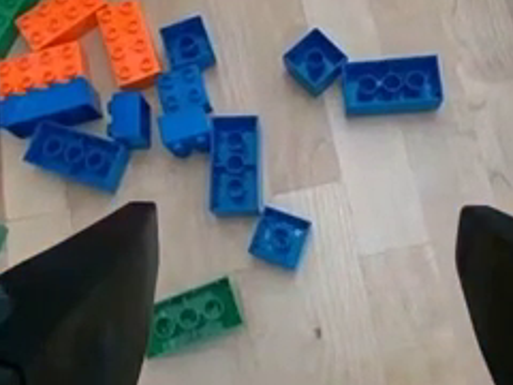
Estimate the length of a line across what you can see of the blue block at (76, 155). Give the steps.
True size ≈ 6.7 cm
Endpoints: (33, 141), (122, 171)
Size in the image = √((122 - 33)² + (171 - 141)²) = 94 px
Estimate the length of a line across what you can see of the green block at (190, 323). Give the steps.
True size ≈ 3.2 cm
Endpoints: (179, 293), (198, 344)
Size in the image = √((198 - 179)² + (344 - 293)²) = 54 px
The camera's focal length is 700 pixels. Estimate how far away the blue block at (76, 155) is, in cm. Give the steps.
Distance from the camera = focal length × true size / size in the image = 700 × 6.7 / 94 = 49.9 cm
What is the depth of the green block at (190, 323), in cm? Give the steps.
Distance from the camera = focal length × true size / size in the image = 700 × 3.2 / 54 = 41.5 cm
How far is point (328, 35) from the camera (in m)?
0.501
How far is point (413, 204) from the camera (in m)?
0.454
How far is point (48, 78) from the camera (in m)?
0.491
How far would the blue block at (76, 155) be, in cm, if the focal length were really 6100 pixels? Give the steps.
Distance from the camera = focal length × true size / size in the image = 6100 × 6.7 / 94 = 434.8 cm
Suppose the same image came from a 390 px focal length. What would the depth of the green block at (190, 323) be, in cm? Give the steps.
Distance from the camera = focal length × true size / size in the image = 390 × 3.2 / 54 = 23.1 cm
